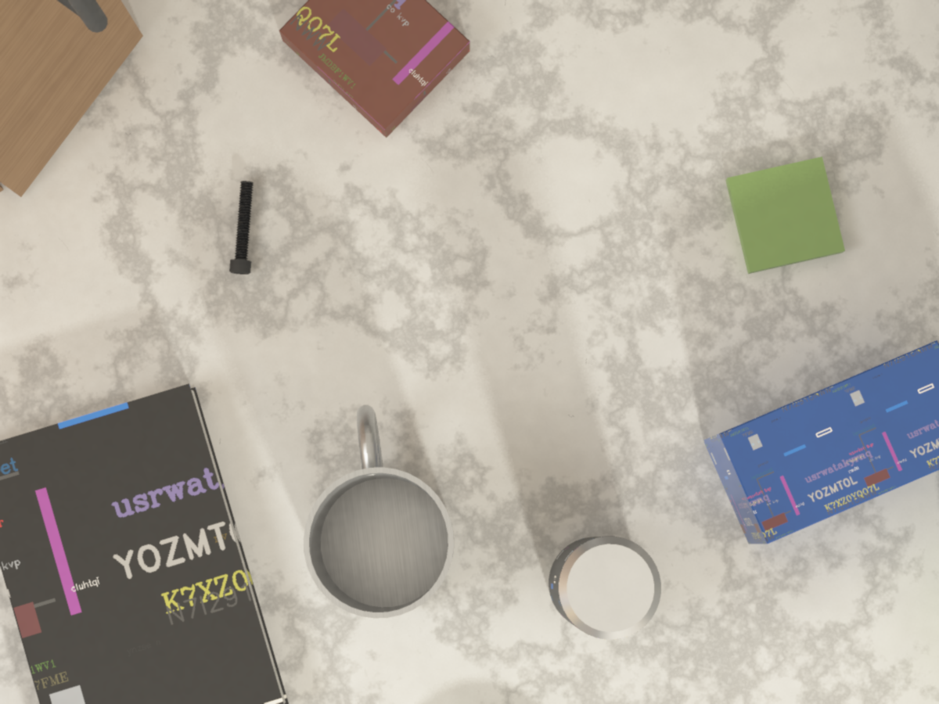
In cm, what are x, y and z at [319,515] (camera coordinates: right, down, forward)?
(-8.2, 9.0, 117.4)

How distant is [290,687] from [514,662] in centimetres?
12.9

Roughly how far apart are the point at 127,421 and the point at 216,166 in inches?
6.32

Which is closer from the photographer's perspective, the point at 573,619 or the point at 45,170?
the point at 573,619

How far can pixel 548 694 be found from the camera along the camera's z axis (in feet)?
4.020

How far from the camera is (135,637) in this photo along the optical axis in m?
1.198

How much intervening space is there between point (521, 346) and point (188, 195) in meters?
0.214

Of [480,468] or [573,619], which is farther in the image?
[480,468]

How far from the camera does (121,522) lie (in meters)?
1.204

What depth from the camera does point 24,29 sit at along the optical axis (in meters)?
1.064

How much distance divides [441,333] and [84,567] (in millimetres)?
243

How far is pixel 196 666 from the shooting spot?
47.13 inches

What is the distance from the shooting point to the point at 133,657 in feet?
3.929

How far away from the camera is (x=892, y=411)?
45.81 inches

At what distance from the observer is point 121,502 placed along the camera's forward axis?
3.954 ft

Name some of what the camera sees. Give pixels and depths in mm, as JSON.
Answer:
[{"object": "bolt", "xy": [242, 231], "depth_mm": 1239}, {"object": "tile", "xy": [785, 215], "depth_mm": 1242}]

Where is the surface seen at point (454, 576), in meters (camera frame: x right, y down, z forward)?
(-0.009, 0.130, 1.231)
